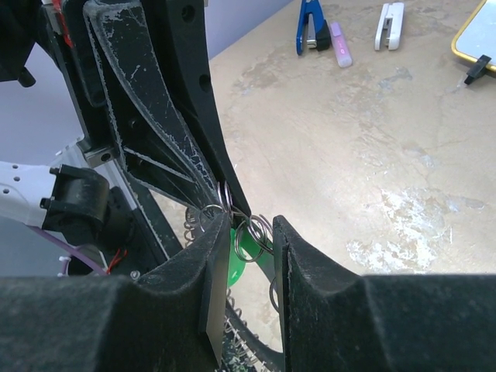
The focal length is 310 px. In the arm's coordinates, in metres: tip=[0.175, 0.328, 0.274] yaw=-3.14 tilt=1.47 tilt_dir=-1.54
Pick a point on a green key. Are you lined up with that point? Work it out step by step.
Green key: at (235, 267)
Going straight down, the gripper lands at: (258, 234)
Error right in the image ≈ -0.017 m
Error up in the image ≈ -0.014 m
Image right, in the arm's axes = (cos(yaw), sin(yaw)) = (cos(-3.14), sin(-3.14)) = (-1.000, -0.002)
Image up, in the arm's axes = (-sin(yaw), cos(yaw)) = (0.002, -1.000)
Move = error right × image right + error up × image up = -0.017 × (-1.000, -0.002) + (-0.014) × (0.002, -1.000) = (0.017, 0.014) m
Goal = tip + move = (0.175, 0.328) + (0.017, 0.014) = (0.192, 0.342) m
Distance to move = √(0.017² + 0.014²) = 0.022 m
Lined up (within 0.02 m)? 0.022 ≥ 0.02, so no
